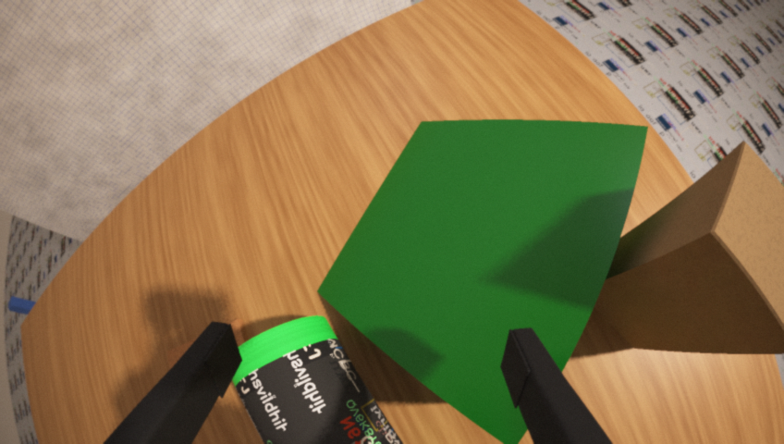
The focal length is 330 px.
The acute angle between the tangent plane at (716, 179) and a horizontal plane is 90 degrees.
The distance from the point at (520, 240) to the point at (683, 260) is 0.071 m.
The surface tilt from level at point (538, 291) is 32 degrees.
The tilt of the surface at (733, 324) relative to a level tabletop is 90 degrees.
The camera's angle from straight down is 22 degrees.
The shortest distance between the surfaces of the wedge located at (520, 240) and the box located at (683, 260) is 0.013 m.
